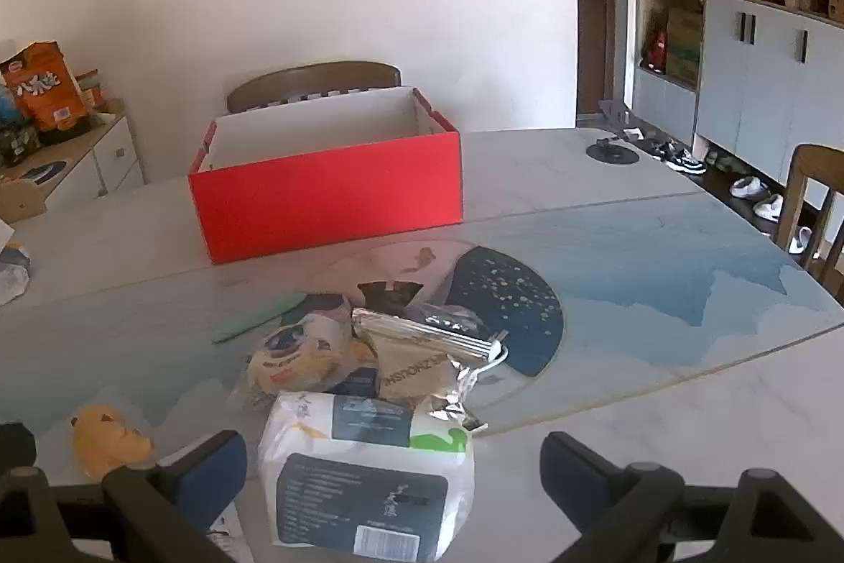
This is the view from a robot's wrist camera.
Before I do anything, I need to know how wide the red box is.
10.9 in.
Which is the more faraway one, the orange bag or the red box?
The orange bag.
